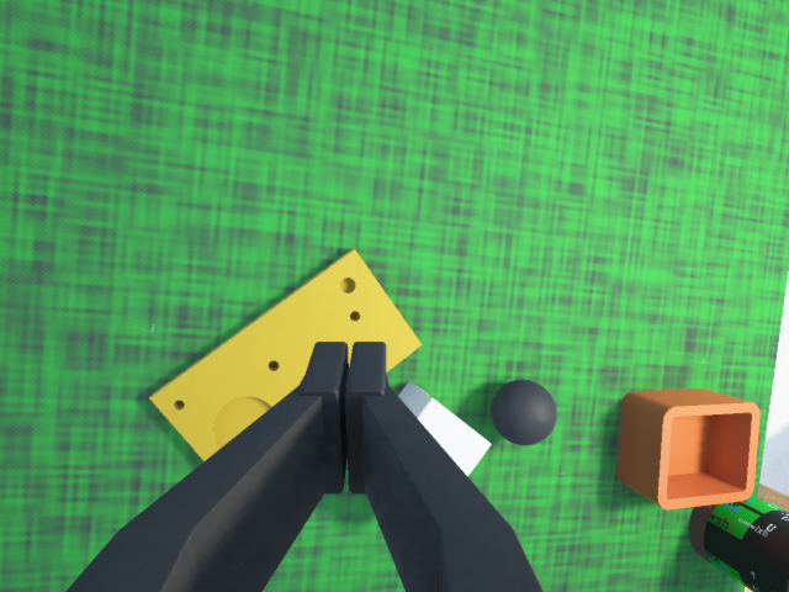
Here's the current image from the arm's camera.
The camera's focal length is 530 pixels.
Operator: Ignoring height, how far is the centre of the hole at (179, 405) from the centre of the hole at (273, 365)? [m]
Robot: 0.057 m
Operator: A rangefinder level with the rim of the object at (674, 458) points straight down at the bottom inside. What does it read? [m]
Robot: 0.035 m
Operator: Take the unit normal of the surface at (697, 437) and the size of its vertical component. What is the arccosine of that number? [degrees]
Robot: 0°
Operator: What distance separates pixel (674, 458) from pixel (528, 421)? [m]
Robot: 0.158 m
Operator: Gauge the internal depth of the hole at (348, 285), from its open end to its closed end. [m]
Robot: 0.006 m
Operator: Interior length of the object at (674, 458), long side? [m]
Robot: 0.069 m
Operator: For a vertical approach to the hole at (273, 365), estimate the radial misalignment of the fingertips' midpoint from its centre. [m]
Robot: 0.037 m
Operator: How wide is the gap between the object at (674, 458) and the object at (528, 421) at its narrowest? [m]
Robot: 0.072 m
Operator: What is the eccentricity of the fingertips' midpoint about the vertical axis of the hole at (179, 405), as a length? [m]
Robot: 0.084 m
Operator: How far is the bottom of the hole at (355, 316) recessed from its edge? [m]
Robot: 0.008 m
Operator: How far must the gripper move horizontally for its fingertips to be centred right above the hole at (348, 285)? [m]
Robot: 0.037 m
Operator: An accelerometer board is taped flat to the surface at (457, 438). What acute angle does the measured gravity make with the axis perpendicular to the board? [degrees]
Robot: 0°
